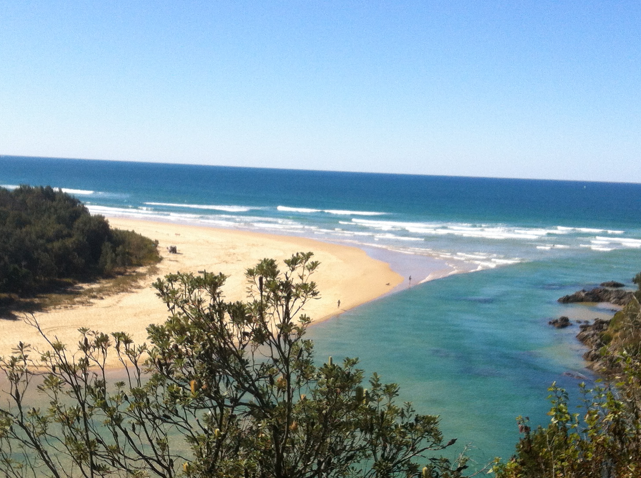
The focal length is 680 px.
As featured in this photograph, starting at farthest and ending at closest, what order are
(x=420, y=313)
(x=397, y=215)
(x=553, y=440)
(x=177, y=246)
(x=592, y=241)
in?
(x=397, y=215)
(x=592, y=241)
(x=177, y=246)
(x=420, y=313)
(x=553, y=440)

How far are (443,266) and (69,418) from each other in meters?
36.1

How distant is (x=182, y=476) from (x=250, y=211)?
222 ft

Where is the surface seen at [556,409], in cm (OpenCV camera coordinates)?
(243, 175, 687)

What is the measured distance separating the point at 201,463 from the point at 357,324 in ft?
65.1

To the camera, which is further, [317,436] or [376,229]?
[376,229]

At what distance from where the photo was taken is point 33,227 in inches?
1249

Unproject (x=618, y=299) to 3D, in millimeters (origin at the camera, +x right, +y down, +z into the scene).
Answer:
(13056, 2670, 29711)

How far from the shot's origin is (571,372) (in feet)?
62.7

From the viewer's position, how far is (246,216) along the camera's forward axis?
2591 inches

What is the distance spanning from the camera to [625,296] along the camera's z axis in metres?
29.2

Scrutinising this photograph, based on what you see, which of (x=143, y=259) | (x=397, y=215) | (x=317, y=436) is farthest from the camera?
(x=397, y=215)

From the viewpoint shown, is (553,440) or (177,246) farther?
(177,246)

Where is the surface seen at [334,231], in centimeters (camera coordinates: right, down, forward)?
(111, -56, 5505)

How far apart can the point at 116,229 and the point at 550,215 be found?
56.9 metres

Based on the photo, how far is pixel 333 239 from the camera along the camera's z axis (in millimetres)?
48795

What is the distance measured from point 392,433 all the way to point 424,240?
46.6 metres

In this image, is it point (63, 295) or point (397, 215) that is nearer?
point (63, 295)

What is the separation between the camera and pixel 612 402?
6.41 metres

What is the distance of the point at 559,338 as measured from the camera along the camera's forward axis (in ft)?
77.3

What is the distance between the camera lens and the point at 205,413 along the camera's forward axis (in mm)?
4961

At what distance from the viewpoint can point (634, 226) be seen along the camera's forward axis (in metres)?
70.9

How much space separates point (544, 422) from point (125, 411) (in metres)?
12.6
